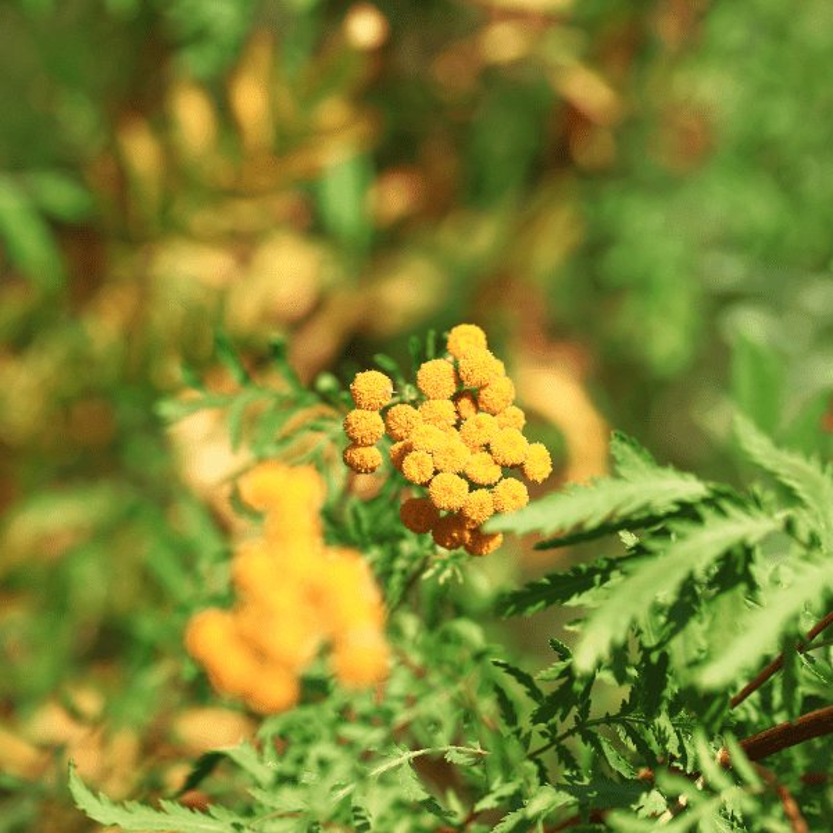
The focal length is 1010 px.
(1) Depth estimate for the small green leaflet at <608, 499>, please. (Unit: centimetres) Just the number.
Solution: 20.0
